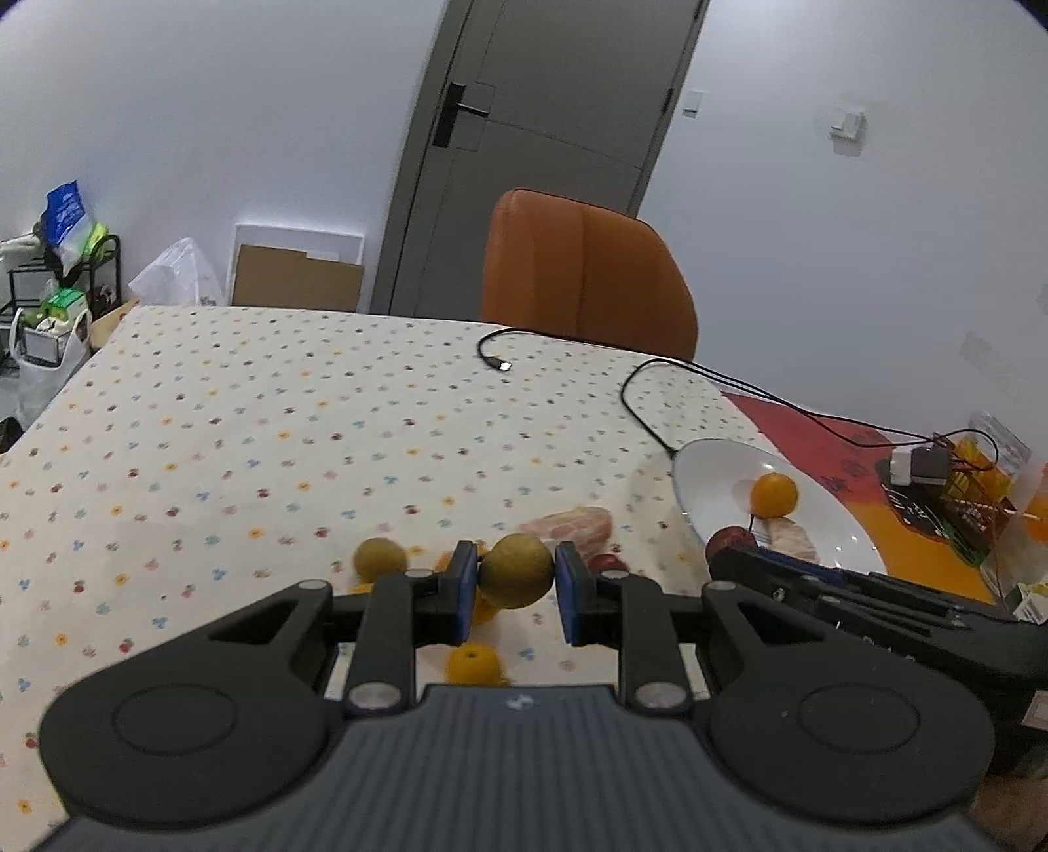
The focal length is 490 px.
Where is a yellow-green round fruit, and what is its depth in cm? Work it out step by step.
Position in the image: (515, 578)
Edge pixels: (488, 601), (543, 545)
Apparent size = sqrt((543 - 488)**2 + (601 - 545)**2) = 78 px
Real size ~ 2.4 cm
Distance from the camera = focal length * real size / apparent size = 490 * 2.4 / 78 = 15.1 cm
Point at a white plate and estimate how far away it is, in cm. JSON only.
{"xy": [714, 471], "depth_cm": 38.4}
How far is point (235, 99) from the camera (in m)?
1.087
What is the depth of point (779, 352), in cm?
110.7
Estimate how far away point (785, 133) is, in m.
1.009
